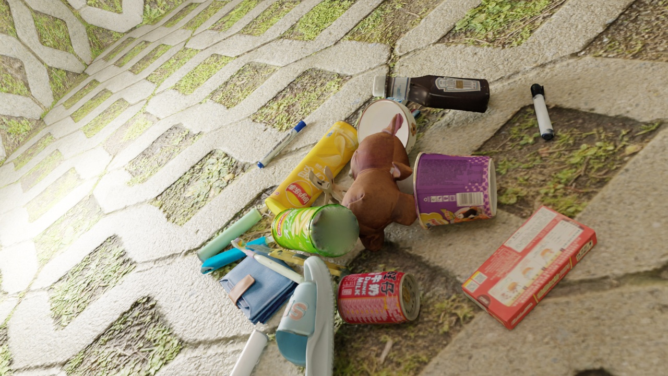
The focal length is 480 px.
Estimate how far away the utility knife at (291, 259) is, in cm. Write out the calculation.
Edges: (247, 245), (349, 273)
Actual size parallel to the image plane ≈ 16.7 cm
Apparent size = √((349 - 247)² + (273 - 245)²) = 106 px
Distance = focal length · actual size / apparent size = 480 · 16.7 / 106 = 75.6 cm
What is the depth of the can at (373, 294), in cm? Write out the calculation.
Edges: (337, 299), (420, 296)
Actual size parallel to the image plane ≈ 10.9 cm
Apparent size = √((420 - 337)² + (299 - 296)²) = 83 px
Distance = focal length · actual size / apparent size = 480 · 10.9 / 83 = 63.0 cm
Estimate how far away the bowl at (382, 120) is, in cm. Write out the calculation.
Edges: (356, 126), (416, 126)
Actual size parallel to the image plane ≈ 10.6 cm
Apparent size = 416 - 356 = 60 px
Distance = focal length · actual size / apparent size = 480 · 10.6 / 60 = 84.8 cm
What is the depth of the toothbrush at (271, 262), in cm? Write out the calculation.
Edges: (232, 240), (302, 282)
Actual size parallel to the image plane ≈ 13.3 cm
Apparent size = √((302 - 232)² + (282 - 240)²) = 82 px
Distance = focal length · actual size / apparent size = 480 · 13.3 / 82 = 77.9 cm
